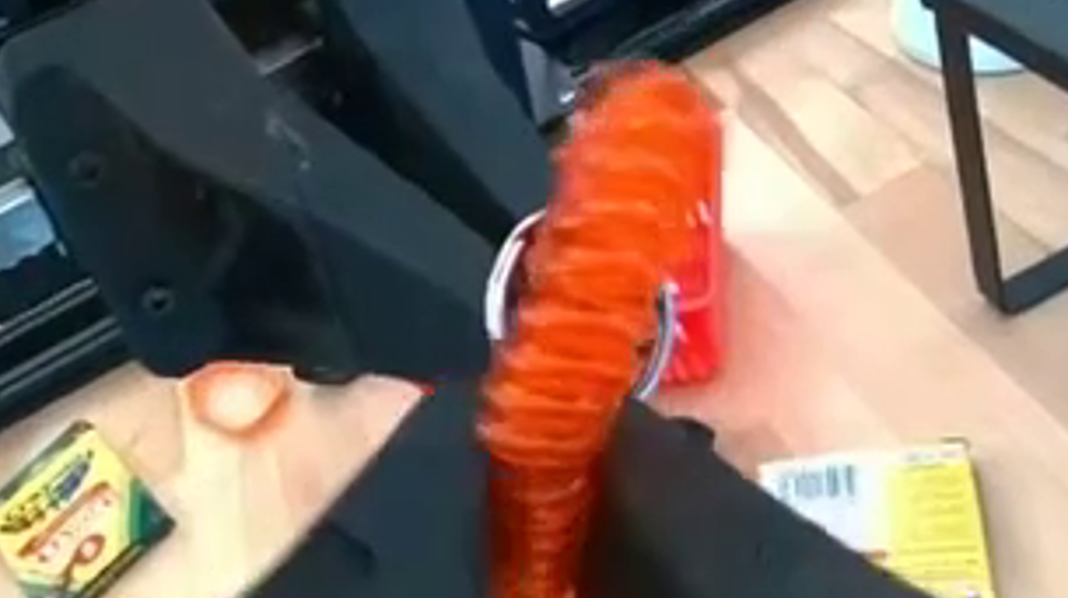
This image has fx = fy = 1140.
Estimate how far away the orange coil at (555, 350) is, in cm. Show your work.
Physical size ~ 1.1 cm
Edge pixels: (506, 335), (637, 375)
Apparent size = sqrt((637 - 506)**2 + (375 - 335)**2) = 137 px
Distance = focal length * physical size / apparent size = 1140 * 1.1 / 137 = 9.2 cm
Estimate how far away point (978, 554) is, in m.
0.358
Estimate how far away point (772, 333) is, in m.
0.474
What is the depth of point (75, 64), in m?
0.145
